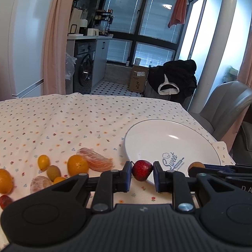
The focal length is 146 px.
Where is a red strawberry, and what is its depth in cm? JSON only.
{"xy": [142, 169], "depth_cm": 13.2}
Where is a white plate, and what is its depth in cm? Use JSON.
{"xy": [170, 134], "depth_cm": 35.1}
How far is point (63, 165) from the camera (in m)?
0.230
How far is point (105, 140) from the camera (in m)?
0.307
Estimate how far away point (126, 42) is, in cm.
235.7
